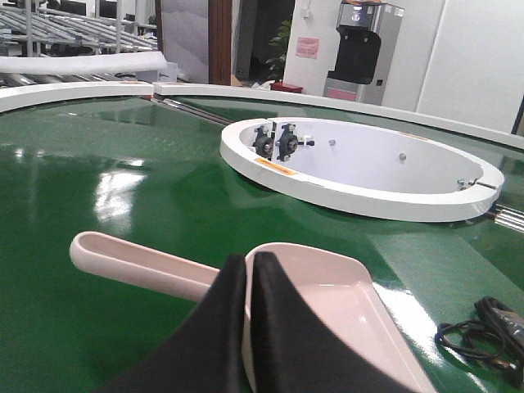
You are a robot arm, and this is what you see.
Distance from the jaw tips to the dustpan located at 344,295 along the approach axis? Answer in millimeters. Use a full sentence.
For the fingertips to be even with the dustpan located at 344,295, the arm must advance 242 mm.
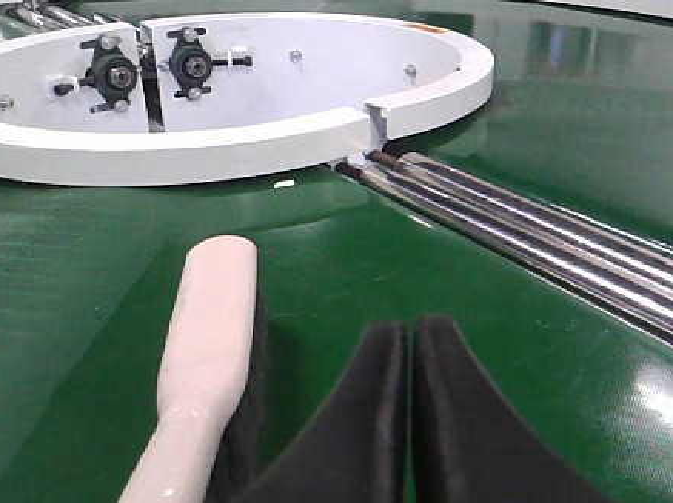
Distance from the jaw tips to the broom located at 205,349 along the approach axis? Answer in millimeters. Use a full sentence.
For the fingertips to be even with the broom located at 205,349, the arm must advance 177 mm.
